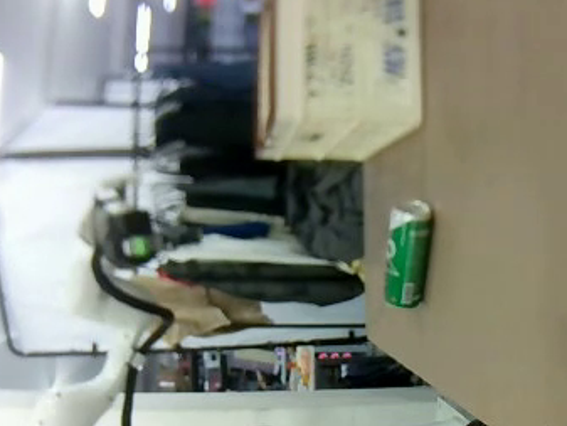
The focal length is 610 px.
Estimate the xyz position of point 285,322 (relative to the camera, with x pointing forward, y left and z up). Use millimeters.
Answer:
(2240, -3, -405)

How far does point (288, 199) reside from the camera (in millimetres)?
2157

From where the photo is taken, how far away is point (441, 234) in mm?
729

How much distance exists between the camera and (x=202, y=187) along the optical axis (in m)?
2.08

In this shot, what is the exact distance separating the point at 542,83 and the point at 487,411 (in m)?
0.33

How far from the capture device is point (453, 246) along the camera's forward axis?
0.68 meters

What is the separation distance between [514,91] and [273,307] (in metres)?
1.75

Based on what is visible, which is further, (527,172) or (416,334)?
(416,334)

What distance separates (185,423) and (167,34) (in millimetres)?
2577

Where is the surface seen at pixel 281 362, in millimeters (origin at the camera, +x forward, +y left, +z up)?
(3347, 17, -837)

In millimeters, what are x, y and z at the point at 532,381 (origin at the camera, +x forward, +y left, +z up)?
(474, -211, -142)

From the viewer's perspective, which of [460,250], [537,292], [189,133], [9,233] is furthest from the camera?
[9,233]

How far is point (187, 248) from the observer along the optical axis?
81.74 inches

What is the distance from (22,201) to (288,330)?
1.20m

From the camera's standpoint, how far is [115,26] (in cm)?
373.1

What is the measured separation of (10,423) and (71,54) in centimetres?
230.5

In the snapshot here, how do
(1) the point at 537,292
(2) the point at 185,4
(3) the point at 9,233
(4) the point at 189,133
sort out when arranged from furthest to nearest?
(2) the point at 185,4, (3) the point at 9,233, (4) the point at 189,133, (1) the point at 537,292

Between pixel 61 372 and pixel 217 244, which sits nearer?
pixel 217 244

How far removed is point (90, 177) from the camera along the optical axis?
7.779 ft

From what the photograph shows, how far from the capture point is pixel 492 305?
571mm

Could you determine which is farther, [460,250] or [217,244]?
[217,244]

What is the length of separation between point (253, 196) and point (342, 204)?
0.33 metres

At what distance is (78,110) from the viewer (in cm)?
245.5
